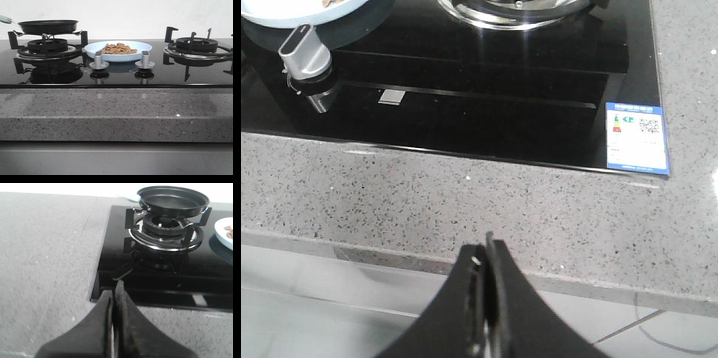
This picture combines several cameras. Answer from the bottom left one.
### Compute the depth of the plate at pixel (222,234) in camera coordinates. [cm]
~41.6 cm

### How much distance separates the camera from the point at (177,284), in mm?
~313 mm

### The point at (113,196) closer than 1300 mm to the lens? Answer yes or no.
yes

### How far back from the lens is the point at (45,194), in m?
~0.682 m

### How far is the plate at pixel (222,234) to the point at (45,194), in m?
~0.612 m

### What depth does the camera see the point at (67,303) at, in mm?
~277 mm

